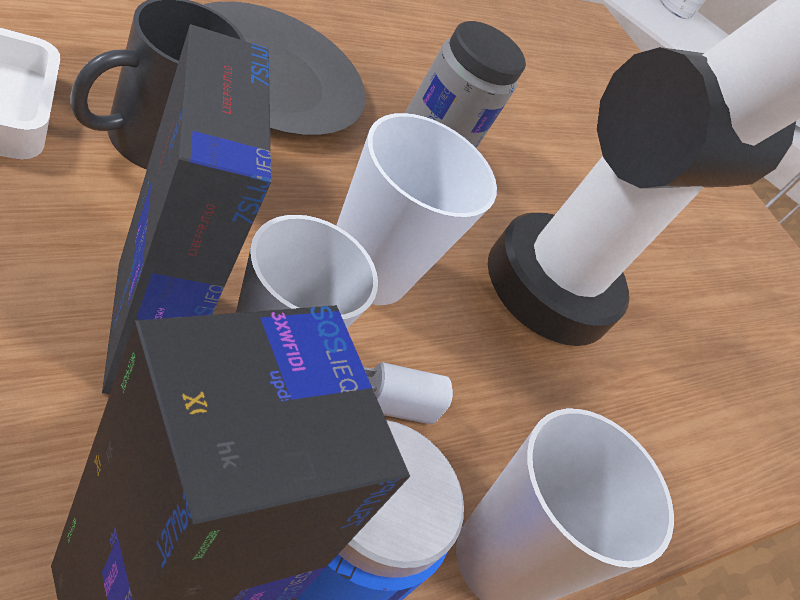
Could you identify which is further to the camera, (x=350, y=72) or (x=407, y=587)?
(x=350, y=72)

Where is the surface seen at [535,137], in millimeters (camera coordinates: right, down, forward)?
(133, -159, 820)

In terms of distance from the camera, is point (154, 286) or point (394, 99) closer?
point (154, 286)

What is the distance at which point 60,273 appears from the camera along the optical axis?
0.49m

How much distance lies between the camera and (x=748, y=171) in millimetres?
547

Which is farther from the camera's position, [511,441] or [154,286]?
[511,441]

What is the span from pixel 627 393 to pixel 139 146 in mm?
398

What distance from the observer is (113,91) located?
0.61m

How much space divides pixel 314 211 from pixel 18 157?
0.658 feet

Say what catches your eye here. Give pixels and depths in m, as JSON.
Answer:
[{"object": "box", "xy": [196, 188], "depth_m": 0.347}]

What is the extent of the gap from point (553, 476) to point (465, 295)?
183 millimetres

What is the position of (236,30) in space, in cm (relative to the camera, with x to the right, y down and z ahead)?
(-10.9, -17.9, 55.7)

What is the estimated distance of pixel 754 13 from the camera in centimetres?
248.4

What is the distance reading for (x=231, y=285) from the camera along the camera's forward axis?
541 millimetres

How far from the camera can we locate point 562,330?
62.8cm

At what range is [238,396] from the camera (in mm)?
255

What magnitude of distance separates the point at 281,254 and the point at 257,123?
145 mm

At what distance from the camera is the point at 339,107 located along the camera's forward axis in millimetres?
693
